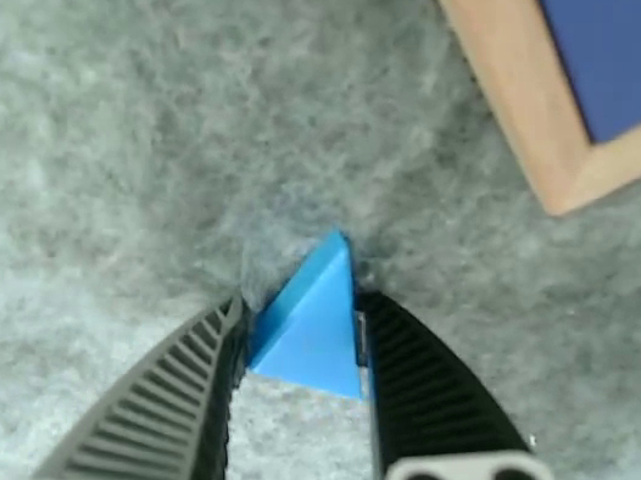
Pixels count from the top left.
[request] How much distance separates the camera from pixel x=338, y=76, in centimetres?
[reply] 8.2 centimeters
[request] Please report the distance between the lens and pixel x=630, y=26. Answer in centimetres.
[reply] 7.2 centimeters
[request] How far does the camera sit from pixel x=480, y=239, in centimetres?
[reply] 10.5 centimeters
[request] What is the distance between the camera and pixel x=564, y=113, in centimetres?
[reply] 7.9 centimeters
